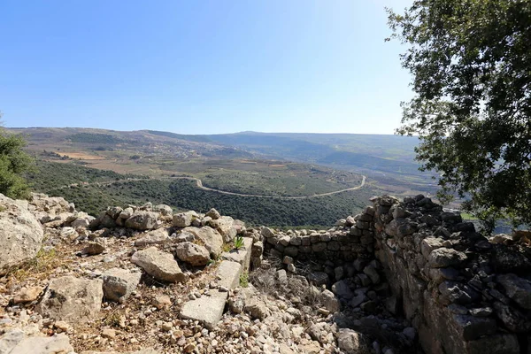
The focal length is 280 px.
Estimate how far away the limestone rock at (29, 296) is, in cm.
334.1
